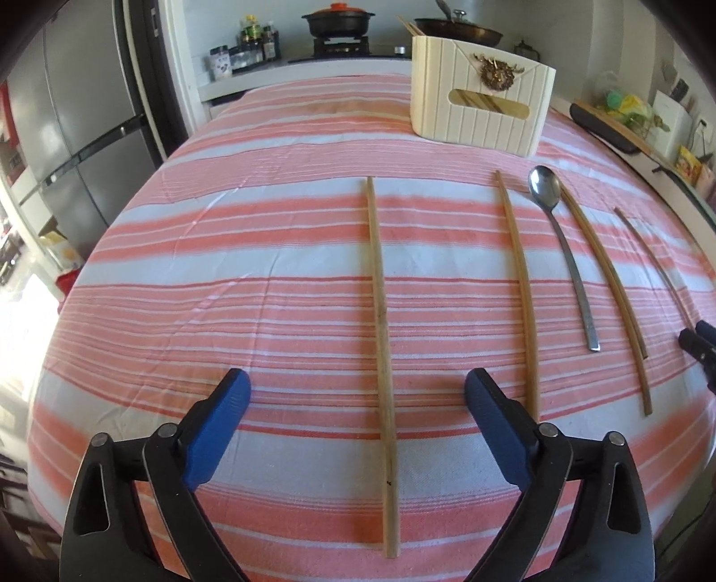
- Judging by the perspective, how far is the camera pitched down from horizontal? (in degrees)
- approximately 53 deg
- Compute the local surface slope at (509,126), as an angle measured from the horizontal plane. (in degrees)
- approximately 88 deg
